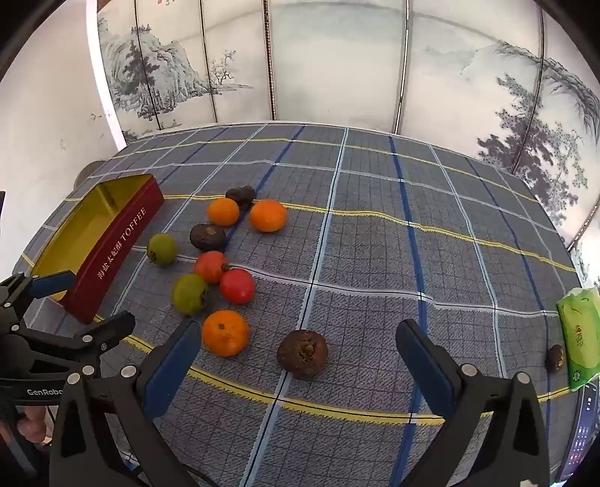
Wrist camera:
is the dark wrinkled fruit at 302,353 nearer to camera compared to the surface at 152,114
Write 1 for yes and 0 for no. 1
Need depth of the surface at 161,153 from the camera. About 466 mm
Please tell me whether the surface at 206,331 or the surface at 297,229 is farther from the camera. The surface at 297,229
What distance is the surface at 468,299 from the camera at? About 189 mm
Please estimate how far the dark wrinkled fruit at 302,353 lies from the surface at 297,229. About 146 mm
